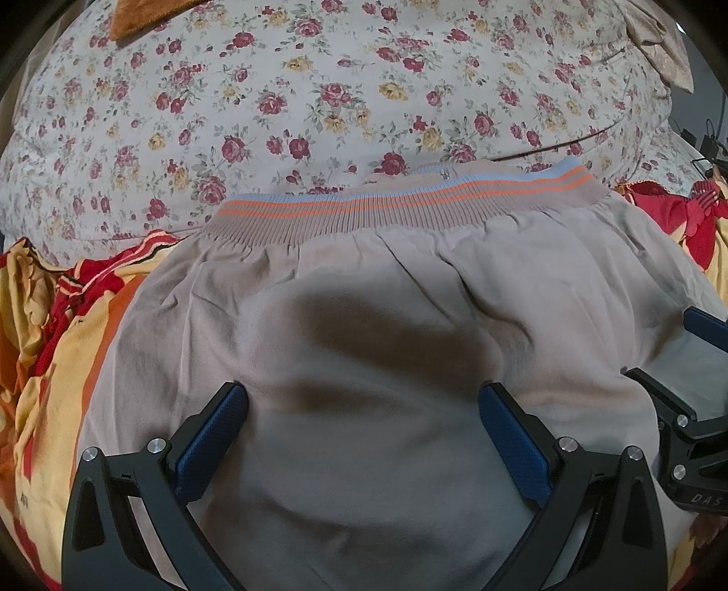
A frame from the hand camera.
Depth reading at the surface at 373,378? About 10.1 cm from the camera.
Please verify whether the lens is less than 10 cm from the surface at 452,146. no
Is the surface at 467,465 further away from the camera than the surface at 459,335? no
What is the distance between the camera and the surface at 557,389? Approximately 9.1 cm.
Depth reading at the surface at 235,478? That's 7.9 cm.
Along the viewing direction, how far away is the surface at 557,293? It's roughly 9.6 cm from the lens.
Next, the distance between the surface at 452,146 and the surface at 557,389. Straight line: 25.1 cm.
